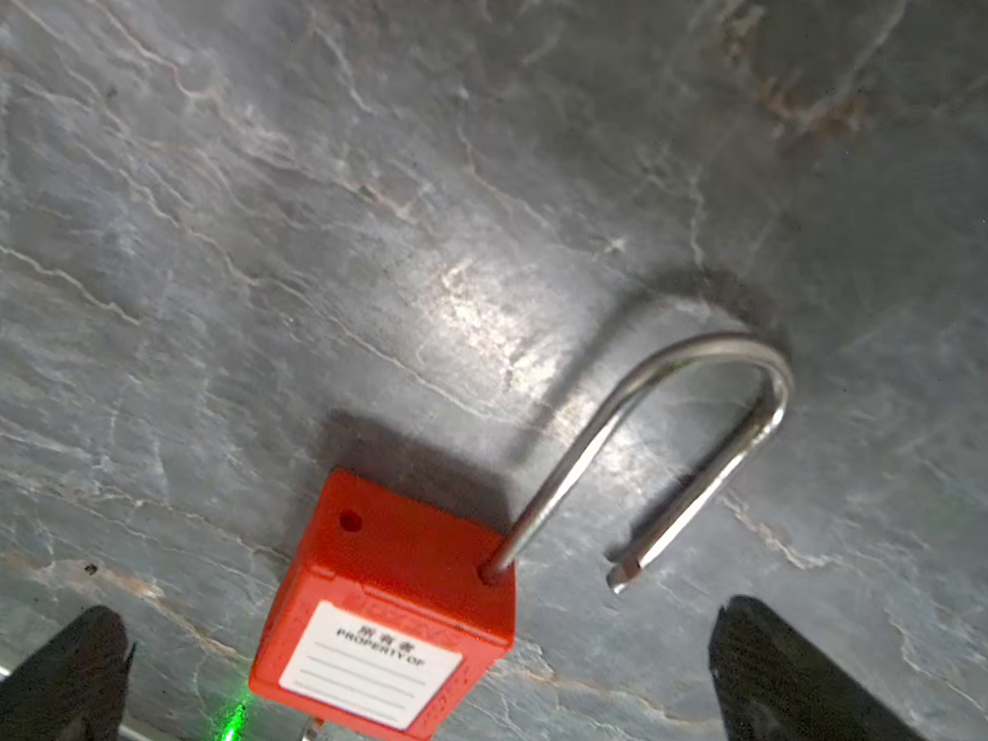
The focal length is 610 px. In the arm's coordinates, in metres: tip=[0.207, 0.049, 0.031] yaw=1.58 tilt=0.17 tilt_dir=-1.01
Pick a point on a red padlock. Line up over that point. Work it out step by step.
Red padlock: at (386, 639)
Going straight down, the gripper lands at: (422, 589)
Offset right in the picture ~ -0.006 m
Offset up in the picture ~ -0.010 m
Picture right, in the arm's axes = (cos(yaw), sin(yaw)) = (cos(1.58), sin(1.58)) = (-0.009, 1.000)
Picture up, in the arm's axes = (-sin(yaw), cos(yaw)) = (-1.000, -0.009)
Move = offset right * picture right + offset up * picture up = -0.006 * (-0.009, 1.000) + (-0.010) * (-1.000, -0.009) = (0.010, -0.006) m
Goal = tip + move = (0.207, 0.049) + (0.010, -0.006) = (0.217, 0.043) m
Distance to move = sqrt(0.010**2 + (-0.006)**2) = 0.012 m
Lined up to begin with (within 0.02 m)? 0.012 < 0.02, so yes
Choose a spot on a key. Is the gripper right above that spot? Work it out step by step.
Key: at (309, 740)
Going straight down, the gripper lands at: (422, 589)
Offset right in the picture ~ -0.036 m
Offset up in the picture ~ -0.105 m
Picture right, in the arm's axes = (cos(yaw), sin(yaw)) = (cos(1.58), sin(1.58)) = (-0.009, 1.000)
Picture up, in the arm's axes = (-sin(yaw), cos(yaw)) = (-1.000, -0.009)
Move = offset right * picture right + offset up * picture up = -0.036 * (-0.009, 1.000) + (-0.105) * (-1.000, -0.009) = (0.105, -0.035) m
Goal = tip + move = (0.207, 0.049) + (0.105, -0.035) = (0.312, 0.014) m
Distance to move = sqrt(0.105**2 + (-0.035)**2) = 0.111 m
Lined up (within 0.02 m)? 0.111 >= 0.02, so no
